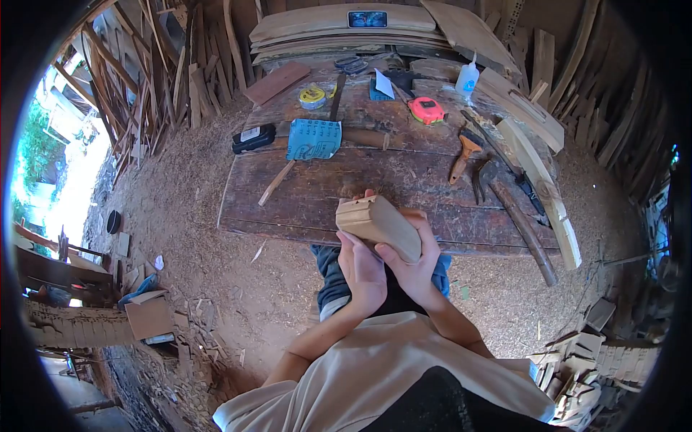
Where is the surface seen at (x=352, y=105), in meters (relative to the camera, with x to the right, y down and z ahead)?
(0.007, -0.259, 0.456)

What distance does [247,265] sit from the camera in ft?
4.09

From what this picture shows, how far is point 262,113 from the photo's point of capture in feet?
1.54

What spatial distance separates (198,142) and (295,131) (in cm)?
171.0

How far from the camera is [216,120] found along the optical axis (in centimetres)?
151.0

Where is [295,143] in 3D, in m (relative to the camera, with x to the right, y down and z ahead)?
(-0.110, -0.154, 0.421)

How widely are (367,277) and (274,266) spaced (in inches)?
44.41

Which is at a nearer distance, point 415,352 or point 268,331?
point 415,352

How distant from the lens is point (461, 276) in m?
1.17

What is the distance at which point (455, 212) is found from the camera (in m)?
0.38

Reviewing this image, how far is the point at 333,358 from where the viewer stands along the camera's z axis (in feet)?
0.92

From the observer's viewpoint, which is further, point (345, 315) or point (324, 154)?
point (324, 154)

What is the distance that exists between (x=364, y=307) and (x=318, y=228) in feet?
0.53

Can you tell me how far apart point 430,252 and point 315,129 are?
0.32 m

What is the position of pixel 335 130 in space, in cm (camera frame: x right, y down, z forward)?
(-2.6, -17.3, 40.3)

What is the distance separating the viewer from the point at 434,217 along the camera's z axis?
1.241 feet

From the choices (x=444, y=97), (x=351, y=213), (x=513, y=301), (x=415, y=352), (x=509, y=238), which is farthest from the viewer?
(x=513, y=301)

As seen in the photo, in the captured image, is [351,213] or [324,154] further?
[324,154]

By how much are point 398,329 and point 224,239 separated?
4.268ft

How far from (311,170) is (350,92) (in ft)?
0.76

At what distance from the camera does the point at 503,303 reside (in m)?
1.10

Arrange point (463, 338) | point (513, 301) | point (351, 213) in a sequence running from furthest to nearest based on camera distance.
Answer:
point (513, 301), point (463, 338), point (351, 213)

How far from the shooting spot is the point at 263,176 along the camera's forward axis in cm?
41.8
